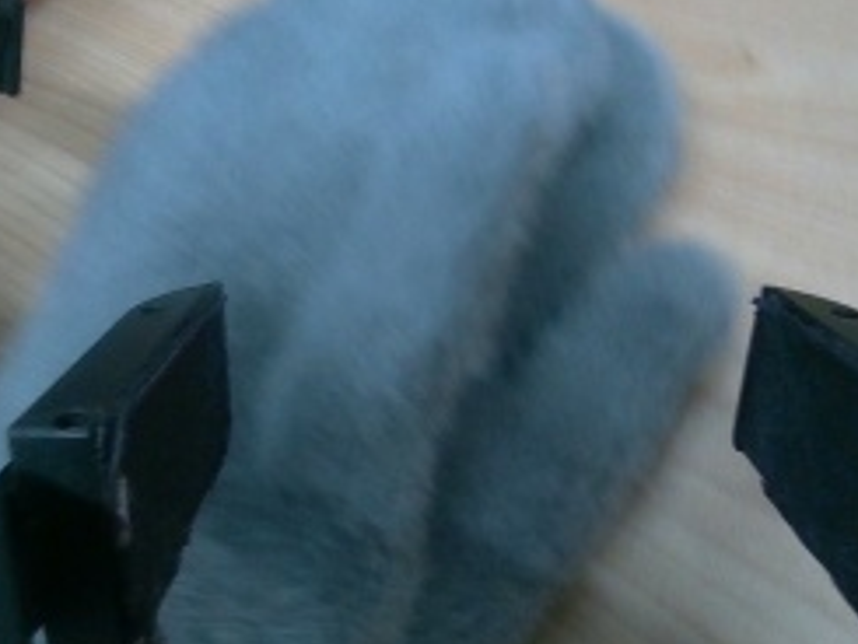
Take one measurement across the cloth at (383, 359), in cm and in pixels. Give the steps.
True size ≈ 11.5 cm
Edge pixels: (106, 164), (610, 519)
Size in the image = √((610 - 106)² + (519 - 164)²) = 616 px
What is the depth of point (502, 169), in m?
0.114
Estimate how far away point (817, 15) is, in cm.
20.7
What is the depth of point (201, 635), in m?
0.099
